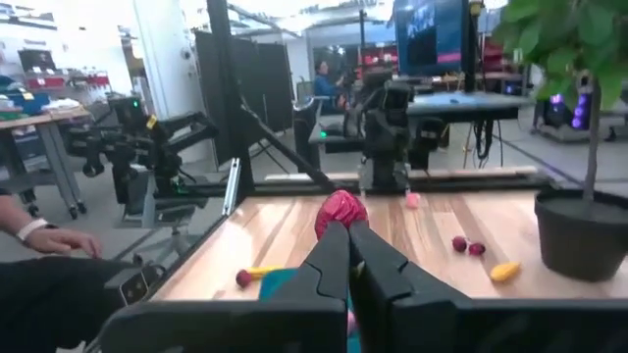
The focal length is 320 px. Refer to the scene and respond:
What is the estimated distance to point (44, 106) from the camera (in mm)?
2568

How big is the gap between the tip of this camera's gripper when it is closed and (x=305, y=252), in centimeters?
46.9

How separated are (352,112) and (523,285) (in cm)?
38.3

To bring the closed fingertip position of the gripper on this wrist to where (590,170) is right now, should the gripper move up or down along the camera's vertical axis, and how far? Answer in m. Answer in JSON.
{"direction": "up", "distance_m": 0.029}

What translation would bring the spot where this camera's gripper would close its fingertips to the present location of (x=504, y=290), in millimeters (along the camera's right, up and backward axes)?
(246, -134, -316)

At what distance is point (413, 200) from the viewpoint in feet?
2.266

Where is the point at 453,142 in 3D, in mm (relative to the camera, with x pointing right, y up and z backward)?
(1441, 364, -3294)

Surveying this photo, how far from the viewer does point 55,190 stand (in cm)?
352.1

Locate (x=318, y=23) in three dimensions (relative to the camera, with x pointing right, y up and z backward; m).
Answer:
(0.046, 2.111, -4.323)

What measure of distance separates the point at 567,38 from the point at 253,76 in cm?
381.0

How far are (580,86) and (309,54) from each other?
4424 mm

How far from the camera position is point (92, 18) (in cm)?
362.4

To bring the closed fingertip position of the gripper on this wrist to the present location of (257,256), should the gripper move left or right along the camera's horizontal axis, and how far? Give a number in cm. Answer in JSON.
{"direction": "left", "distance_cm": 11.2}

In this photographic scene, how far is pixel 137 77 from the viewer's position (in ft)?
12.457

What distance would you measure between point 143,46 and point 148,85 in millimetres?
426

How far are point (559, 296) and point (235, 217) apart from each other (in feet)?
1.964

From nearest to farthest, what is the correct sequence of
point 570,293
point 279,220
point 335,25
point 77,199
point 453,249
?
point 570,293, point 453,249, point 279,220, point 77,199, point 335,25

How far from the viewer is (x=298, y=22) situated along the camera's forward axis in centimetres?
437.5

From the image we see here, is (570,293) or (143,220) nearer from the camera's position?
(570,293)

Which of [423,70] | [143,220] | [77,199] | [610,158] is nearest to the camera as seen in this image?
[423,70]

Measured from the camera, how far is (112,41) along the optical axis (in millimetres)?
3784

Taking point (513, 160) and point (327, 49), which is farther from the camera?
point (327, 49)

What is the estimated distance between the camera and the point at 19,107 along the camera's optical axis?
2.392 m

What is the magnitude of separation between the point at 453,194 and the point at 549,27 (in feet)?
1.512

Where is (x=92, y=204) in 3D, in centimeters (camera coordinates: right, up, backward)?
(-217.0, -26.1, -307.9)

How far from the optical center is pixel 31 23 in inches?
134.32

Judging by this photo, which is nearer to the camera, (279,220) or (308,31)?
(279,220)
